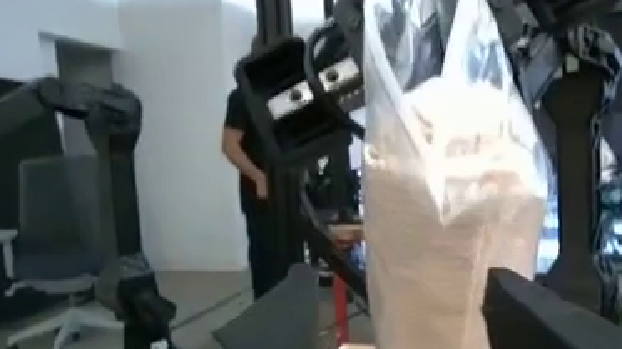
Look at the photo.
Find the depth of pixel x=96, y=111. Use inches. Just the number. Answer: 29.8
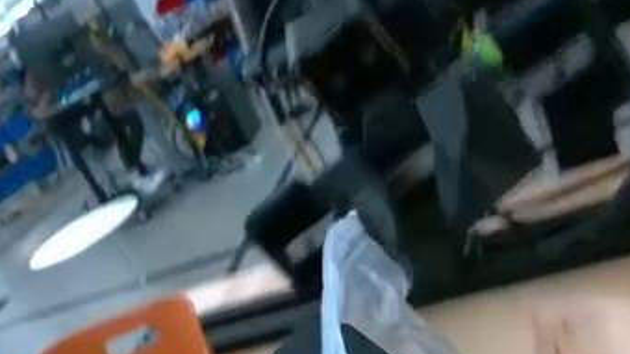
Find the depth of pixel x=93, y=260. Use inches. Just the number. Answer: 154.9
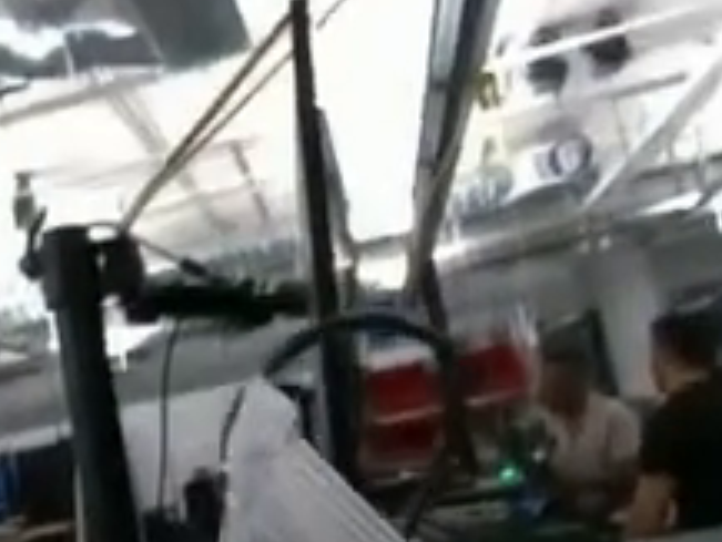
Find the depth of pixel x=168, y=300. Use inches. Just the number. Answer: 44.1
